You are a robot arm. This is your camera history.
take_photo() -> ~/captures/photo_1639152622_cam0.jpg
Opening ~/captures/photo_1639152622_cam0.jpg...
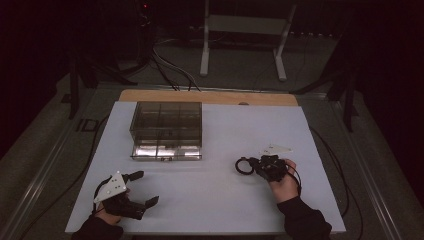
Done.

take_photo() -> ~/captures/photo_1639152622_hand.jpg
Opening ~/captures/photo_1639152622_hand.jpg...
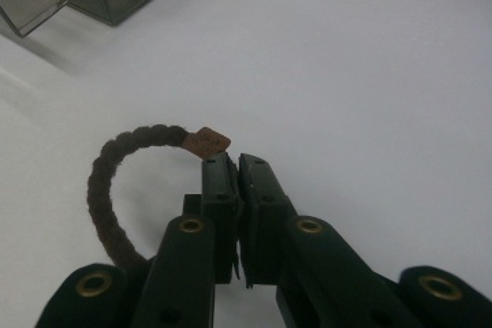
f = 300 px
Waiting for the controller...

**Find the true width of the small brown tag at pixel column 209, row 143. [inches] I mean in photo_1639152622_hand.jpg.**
Something like 0.6 inches.

